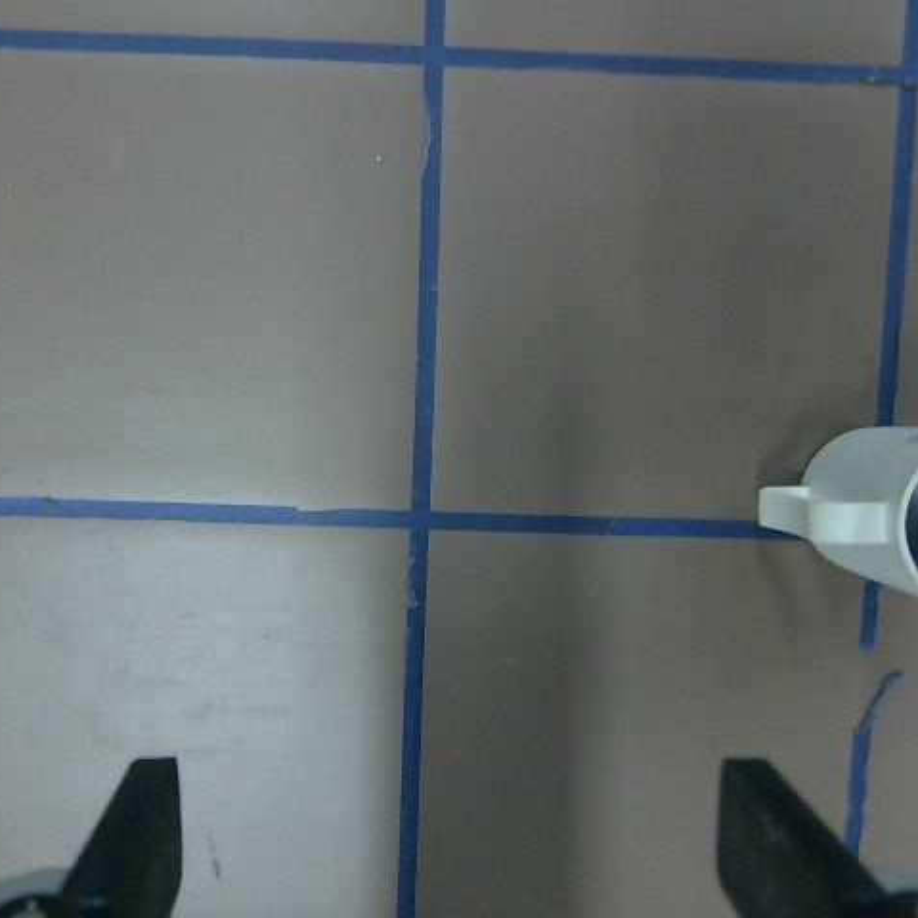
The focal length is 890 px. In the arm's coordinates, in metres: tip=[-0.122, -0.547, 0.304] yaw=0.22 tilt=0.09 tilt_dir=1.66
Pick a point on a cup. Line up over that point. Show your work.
Cup: at (886, 502)
Where the gripper would land: (396, 558)
Gap right in the image ≈ 0.208 m
Gap up in the image ≈ 0.030 m
Image right, in the arm's axes = (cos(yaw), sin(yaw)) = (cos(0.22), sin(0.22)) = (0.976, 0.218)
Image up, in the arm's axes = (-sin(yaw), cos(yaw)) = (-0.218, 0.976)
Move = gap right × image right + gap up × image up = 0.208 × (0.976, 0.218) + 0.030 × (-0.218, 0.976) = (0.196, 0.075) m
New position = tip + move = (-0.122, -0.547) + (0.196, 0.075) = (0.074, -0.472) m
Length of the move = √(0.196² + 0.075²) = 0.210 m
Lined up before moving (within 0.02 m)? 0.210 ≥ 0.02, so no
